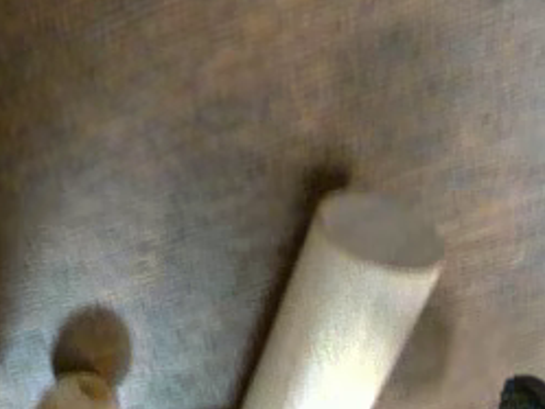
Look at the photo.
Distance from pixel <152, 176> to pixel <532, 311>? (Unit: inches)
Close to 2 in.

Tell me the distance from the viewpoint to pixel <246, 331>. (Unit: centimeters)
It's 10 cm away.

